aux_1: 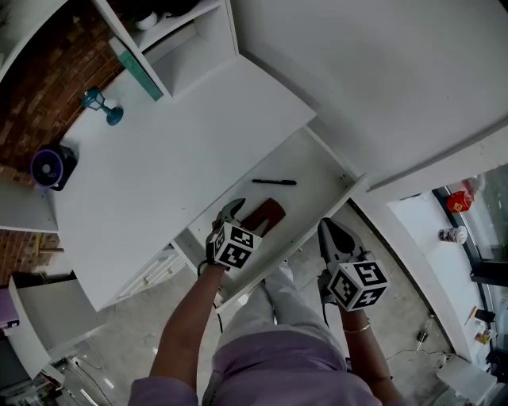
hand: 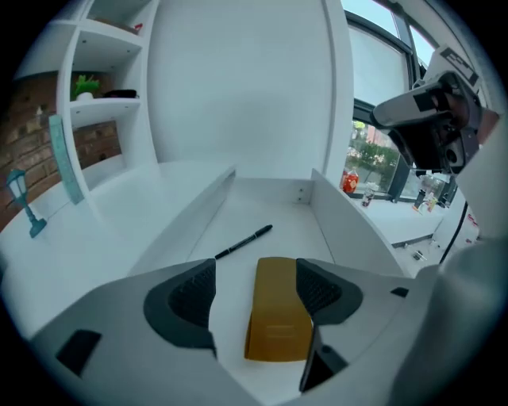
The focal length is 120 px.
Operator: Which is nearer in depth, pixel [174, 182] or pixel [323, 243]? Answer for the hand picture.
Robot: pixel [174, 182]
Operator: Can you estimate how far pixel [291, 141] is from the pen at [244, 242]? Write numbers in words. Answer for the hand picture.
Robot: four hundred sixty-two millimetres
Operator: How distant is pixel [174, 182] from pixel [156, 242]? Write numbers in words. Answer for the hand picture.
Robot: one hundred forty-nine millimetres
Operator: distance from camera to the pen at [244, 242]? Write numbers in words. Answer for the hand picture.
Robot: two hundred thirty-six millimetres
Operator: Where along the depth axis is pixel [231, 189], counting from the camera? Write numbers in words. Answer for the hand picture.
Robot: three hundred eighty millimetres
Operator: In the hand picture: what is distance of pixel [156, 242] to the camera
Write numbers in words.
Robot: eighty-eight millimetres
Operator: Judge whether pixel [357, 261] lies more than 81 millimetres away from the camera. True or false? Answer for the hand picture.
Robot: true
